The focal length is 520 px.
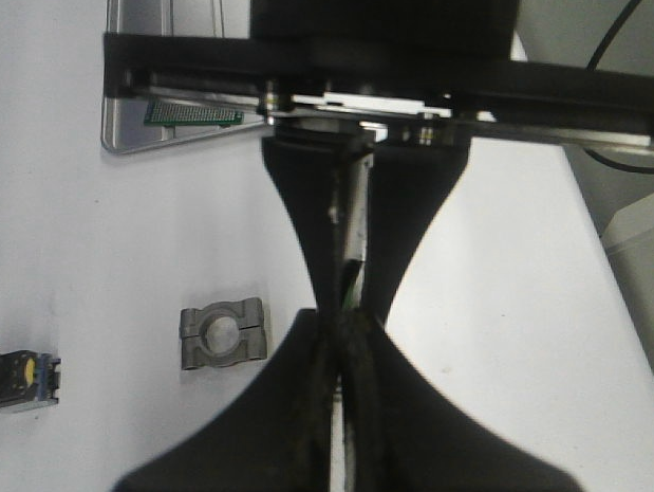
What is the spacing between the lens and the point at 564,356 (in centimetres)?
30.1

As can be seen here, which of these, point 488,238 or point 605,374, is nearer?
point 605,374

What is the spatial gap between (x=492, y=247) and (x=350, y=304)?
0.207 metres

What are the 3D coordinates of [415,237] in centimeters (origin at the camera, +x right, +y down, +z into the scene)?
(2.3, -0.2, 13.3)

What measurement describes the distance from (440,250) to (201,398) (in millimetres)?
176

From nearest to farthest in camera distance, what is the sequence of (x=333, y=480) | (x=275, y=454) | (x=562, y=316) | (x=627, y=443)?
(x=275, y=454), (x=333, y=480), (x=627, y=443), (x=562, y=316)

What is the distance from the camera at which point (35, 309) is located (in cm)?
36.5

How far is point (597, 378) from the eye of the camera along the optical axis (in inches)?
11.59

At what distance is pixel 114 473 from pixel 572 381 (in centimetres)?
27.2

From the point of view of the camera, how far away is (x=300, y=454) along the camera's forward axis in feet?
0.209

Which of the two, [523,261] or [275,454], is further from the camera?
[523,261]

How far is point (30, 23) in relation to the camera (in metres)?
0.470

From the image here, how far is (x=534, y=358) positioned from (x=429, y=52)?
246 mm

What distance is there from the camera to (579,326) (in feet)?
1.003

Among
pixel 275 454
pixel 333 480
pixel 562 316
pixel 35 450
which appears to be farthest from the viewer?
pixel 35 450

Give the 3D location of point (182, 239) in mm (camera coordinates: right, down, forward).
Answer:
(-102, -5, 367)

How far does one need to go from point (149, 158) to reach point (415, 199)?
31.6 cm

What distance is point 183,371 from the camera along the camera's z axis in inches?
13.12

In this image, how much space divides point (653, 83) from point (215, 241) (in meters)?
0.294

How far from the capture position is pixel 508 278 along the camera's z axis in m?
0.322

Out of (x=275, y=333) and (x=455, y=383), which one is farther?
(x=275, y=333)

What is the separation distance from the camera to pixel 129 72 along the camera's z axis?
133mm

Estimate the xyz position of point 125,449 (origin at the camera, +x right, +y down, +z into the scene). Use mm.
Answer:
(-122, 122, 322)
